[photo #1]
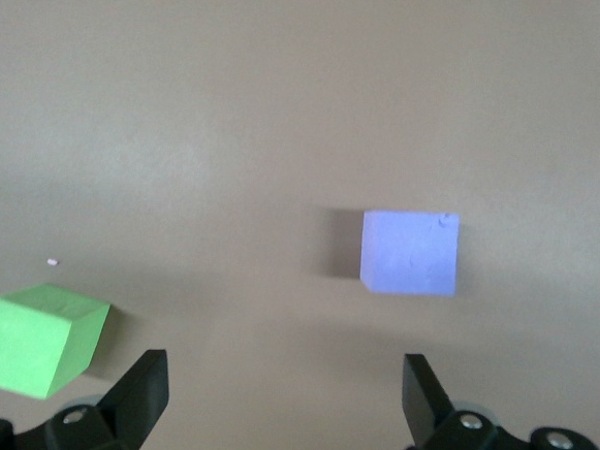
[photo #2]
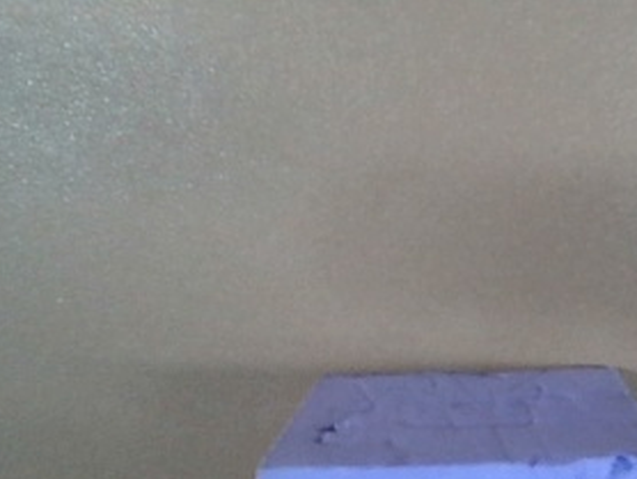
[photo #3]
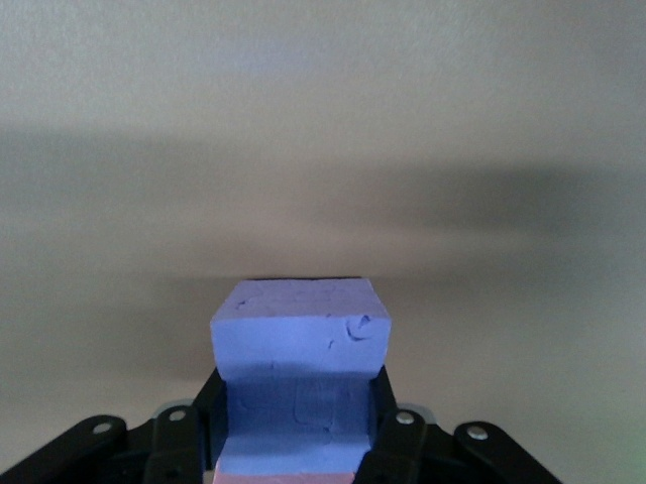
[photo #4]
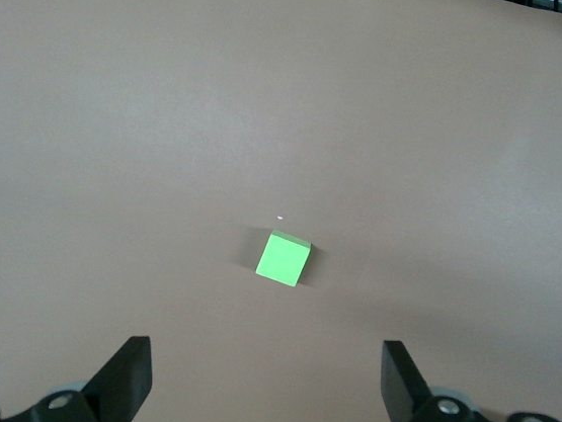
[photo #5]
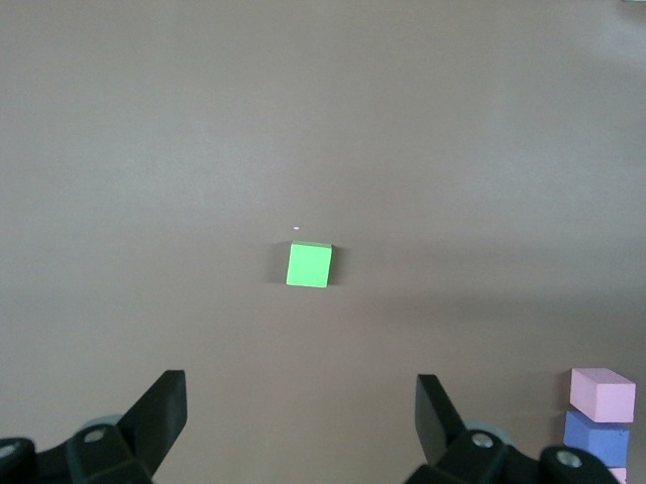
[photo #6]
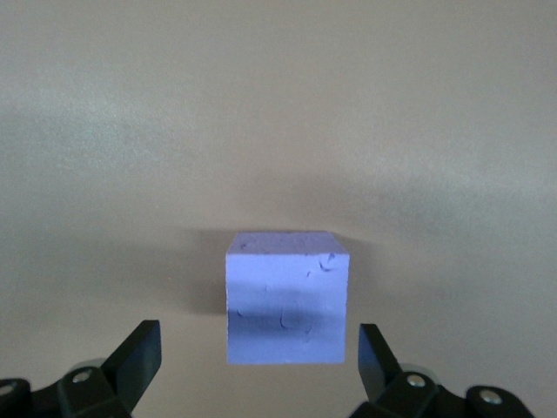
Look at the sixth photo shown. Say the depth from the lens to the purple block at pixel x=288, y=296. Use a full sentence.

The estimated depth of the purple block at pixel x=288, y=296 from the camera is 0.172 meters.

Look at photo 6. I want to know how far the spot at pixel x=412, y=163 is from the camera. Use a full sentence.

The camera is separated from the spot at pixel x=412, y=163 by 0.225 meters.

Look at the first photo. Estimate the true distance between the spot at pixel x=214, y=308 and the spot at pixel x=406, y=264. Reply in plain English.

Straight-line distance, the spot at pixel x=214, y=308 to the spot at pixel x=406, y=264: 0.168 meters.

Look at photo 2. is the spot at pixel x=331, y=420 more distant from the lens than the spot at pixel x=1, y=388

no

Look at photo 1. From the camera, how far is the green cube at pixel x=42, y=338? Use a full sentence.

Judging by eye, the green cube at pixel x=42, y=338 is 0.290 meters from the camera.

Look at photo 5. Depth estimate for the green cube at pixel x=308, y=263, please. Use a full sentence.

From the lens, the green cube at pixel x=308, y=263 is about 0.575 meters away.

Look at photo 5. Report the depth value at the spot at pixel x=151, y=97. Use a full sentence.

The camera is separated from the spot at pixel x=151, y=97 by 0.605 meters.

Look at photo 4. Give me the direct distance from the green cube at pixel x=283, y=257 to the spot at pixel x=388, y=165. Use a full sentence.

Measured point to point, the green cube at pixel x=283, y=257 and the spot at pixel x=388, y=165 are 0.212 meters apart.

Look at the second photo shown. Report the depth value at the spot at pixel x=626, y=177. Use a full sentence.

The spot at pixel x=626, y=177 appears at a camera distance of 0.175 meters.

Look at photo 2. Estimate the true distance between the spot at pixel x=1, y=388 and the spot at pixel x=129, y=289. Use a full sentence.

The straight-line distance between the spot at pixel x=1, y=388 and the spot at pixel x=129, y=289 is 0.034 meters.

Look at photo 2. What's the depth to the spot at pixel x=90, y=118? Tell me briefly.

The spot at pixel x=90, y=118 sits 0.189 meters from the camera.

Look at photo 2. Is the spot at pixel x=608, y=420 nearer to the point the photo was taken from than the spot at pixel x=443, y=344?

yes

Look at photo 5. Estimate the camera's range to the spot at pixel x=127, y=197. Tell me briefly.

The spot at pixel x=127, y=197 sits 0.620 meters from the camera.

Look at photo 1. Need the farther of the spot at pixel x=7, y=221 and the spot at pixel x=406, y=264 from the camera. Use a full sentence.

As for the spot at pixel x=7, y=221 and the spot at pixel x=406, y=264, the farther away is the spot at pixel x=7, y=221.

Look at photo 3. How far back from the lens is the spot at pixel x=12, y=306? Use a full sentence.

The camera is separated from the spot at pixel x=12, y=306 by 0.181 meters.

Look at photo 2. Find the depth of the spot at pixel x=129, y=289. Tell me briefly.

The depth of the spot at pixel x=129, y=289 is 0.191 meters.

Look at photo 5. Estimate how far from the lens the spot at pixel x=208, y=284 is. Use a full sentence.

The camera is separated from the spot at pixel x=208, y=284 by 0.635 meters.

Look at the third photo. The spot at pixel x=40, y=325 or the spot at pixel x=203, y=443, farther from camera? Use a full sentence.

Of the spot at pixel x=40, y=325 and the spot at pixel x=203, y=443, the more remote from the camera is the spot at pixel x=40, y=325.

